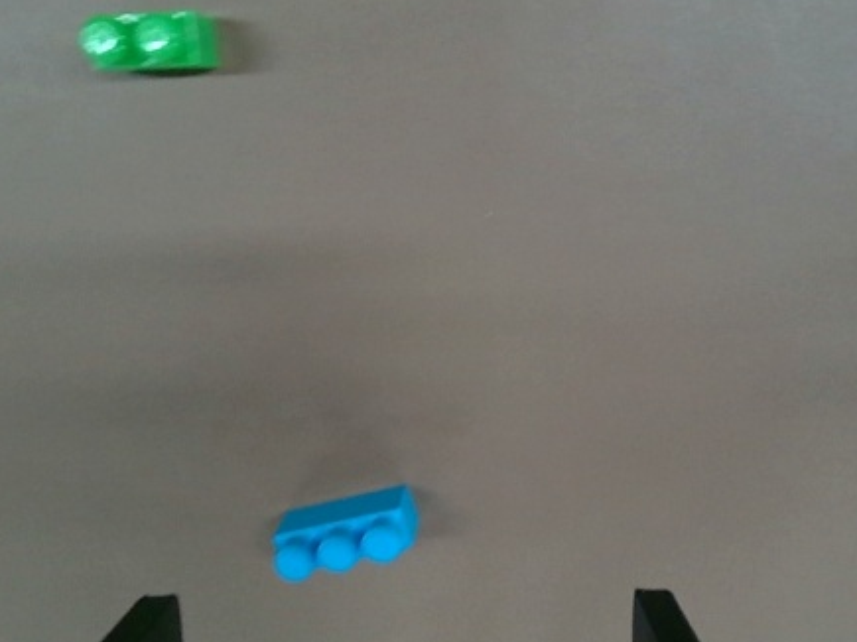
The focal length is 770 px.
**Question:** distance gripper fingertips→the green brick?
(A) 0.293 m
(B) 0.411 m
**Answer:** (B)

